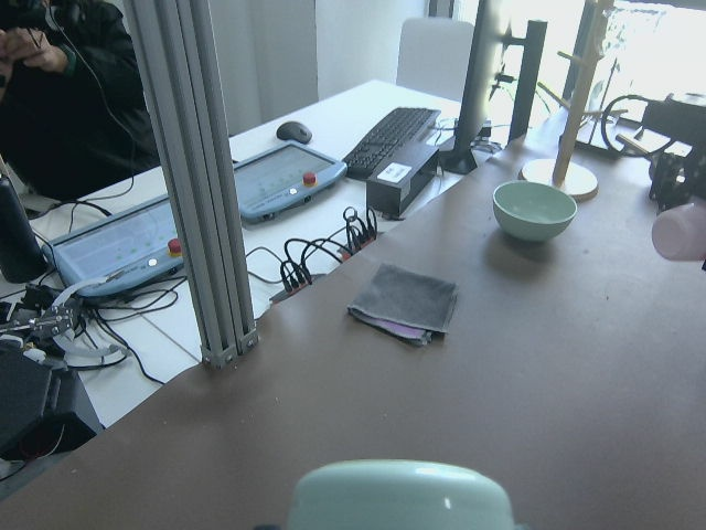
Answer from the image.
**Question:** closer to camera: point (x=638, y=233) or point (x=381, y=322)? Reply in plain English.
**Answer:** Pretty sure it's point (x=381, y=322).

**Question:** Where along the depth axis is point (x=675, y=425), counting from the camera? Report lengths in m. Reply in plain English.
**Answer:** That's 0.498 m.

**Question:** Quick one: depth of point (x=473, y=212)? Report lengths in m. Reply in plain English.
**Answer:** Its depth is about 0.755 m.

**Question:** Quick one: depth of point (x=525, y=192)? Report lengths in m. Reply in plain English.
**Answer:** Point (x=525, y=192) sits about 0.759 m away.

**Question:** How far is point (x=314, y=140) from me, looking through this camera? Report lengths in m. Reply in plain English.
**Answer:** Somewhere near 1.068 m.

**Question:** Estimate how far from the lens point (x=53, y=236) is. Report lengths in m. Reply in plain English.
**Answer:** About 0.876 m.

**Question:** What's the length of the vector from point (x=473, y=212) to point (x=314, y=140)? Report lengths in m. Reply in plain English.
**Answer:** Around 0.445 m.

